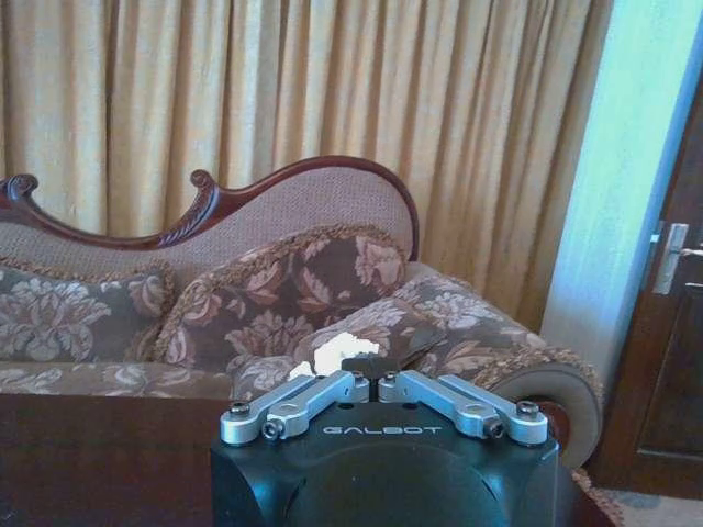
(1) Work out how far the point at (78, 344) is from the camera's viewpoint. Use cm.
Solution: 122.1 cm
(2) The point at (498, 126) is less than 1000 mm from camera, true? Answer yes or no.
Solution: No
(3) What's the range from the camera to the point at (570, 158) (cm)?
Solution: 227.3 cm
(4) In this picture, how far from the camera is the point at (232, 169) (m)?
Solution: 1.974 m
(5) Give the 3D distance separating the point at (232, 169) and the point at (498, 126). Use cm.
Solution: 132.2 cm
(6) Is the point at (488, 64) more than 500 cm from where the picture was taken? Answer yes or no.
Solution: No
